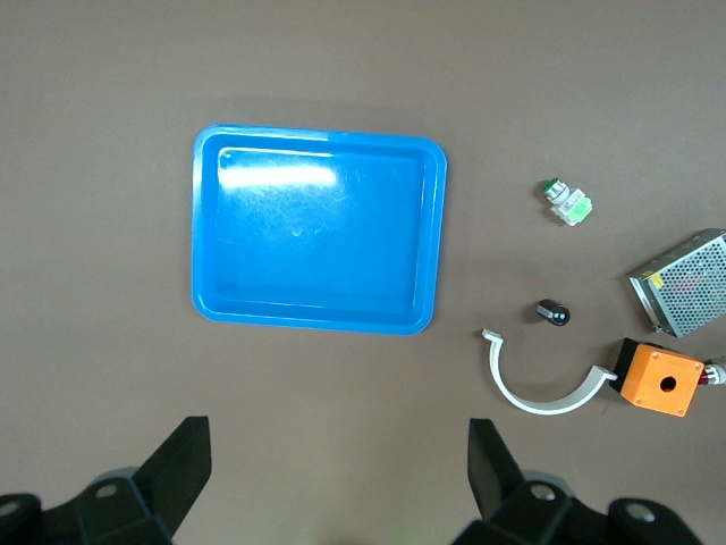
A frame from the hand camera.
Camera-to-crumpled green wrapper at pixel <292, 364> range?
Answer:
I can't see the crumpled green wrapper here.
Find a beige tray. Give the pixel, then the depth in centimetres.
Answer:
I can't see the beige tray here.
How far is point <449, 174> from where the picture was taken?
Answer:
It's about 59.8 cm away.
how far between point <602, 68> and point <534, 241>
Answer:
Looks like 24.0 cm.
